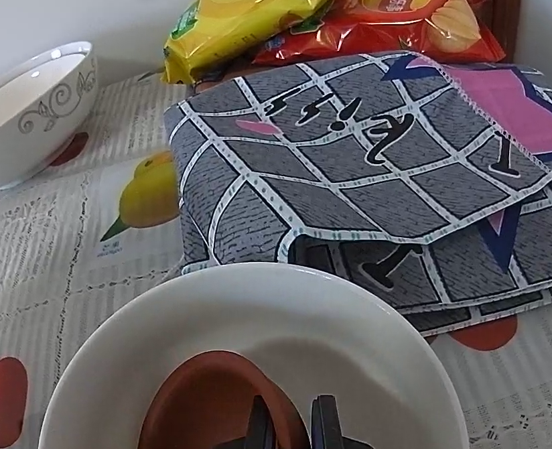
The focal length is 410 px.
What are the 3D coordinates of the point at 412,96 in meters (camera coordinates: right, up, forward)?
(0.078, 0.078, 0.226)

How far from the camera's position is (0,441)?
0.511 feet

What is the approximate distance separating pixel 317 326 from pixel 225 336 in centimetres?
3.1

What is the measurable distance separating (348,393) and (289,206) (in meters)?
0.063

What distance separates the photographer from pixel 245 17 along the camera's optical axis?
0.293 metres

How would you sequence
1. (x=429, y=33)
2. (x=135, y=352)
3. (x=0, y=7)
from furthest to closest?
(x=0, y=7), (x=429, y=33), (x=135, y=352)

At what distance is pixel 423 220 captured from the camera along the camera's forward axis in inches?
6.53

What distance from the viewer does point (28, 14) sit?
36.0 cm

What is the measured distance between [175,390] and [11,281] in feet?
0.609

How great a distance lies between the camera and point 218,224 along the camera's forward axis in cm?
15.9

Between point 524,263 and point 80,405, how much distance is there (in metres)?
0.186

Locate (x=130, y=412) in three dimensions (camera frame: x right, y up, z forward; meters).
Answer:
(-0.049, -0.060, 0.120)

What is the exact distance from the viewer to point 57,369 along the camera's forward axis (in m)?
0.181

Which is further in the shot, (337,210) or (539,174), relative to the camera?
(539,174)

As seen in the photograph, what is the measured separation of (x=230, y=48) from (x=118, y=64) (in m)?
0.191

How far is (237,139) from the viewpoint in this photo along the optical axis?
19.3 centimetres

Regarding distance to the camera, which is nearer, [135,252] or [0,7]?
[135,252]

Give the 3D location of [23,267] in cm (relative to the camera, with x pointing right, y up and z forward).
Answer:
(-16.9, -2.1, 24.0)

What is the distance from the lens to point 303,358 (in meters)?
0.127

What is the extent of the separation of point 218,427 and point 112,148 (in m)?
0.267

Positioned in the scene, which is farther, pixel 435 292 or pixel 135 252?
pixel 135 252

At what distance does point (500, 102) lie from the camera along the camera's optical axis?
21.4 cm

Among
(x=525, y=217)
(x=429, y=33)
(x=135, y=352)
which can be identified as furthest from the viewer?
(x=429, y=33)
